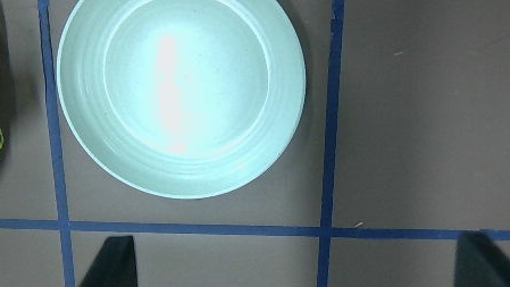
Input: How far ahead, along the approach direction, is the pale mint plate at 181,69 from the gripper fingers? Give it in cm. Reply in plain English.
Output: Projected onto the approach axis, the distance from the fingertips to the pale mint plate at 181,69 comes to 28.3 centimeters.
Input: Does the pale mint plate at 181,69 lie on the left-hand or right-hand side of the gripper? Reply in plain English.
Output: In the photo, the pale mint plate at 181,69 is found to the left of the gripper.
